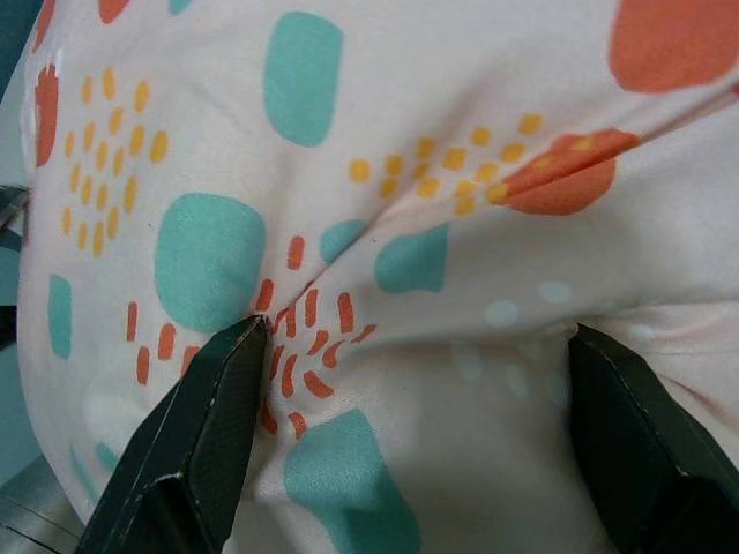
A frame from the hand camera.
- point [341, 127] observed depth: 92 millimeters
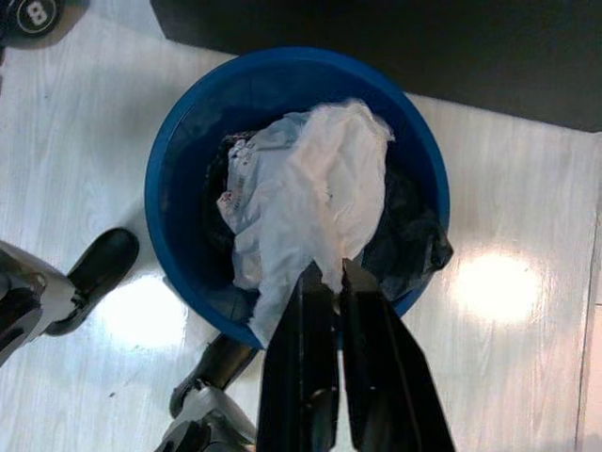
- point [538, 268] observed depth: 672 millimeters
